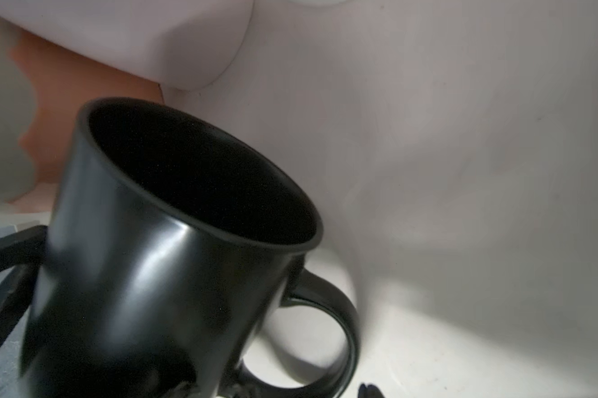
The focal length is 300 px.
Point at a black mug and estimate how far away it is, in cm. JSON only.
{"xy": [183, 232], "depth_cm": 7.1}
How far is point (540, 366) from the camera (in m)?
0.101
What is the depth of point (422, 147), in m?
0.110
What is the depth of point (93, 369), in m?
0.083
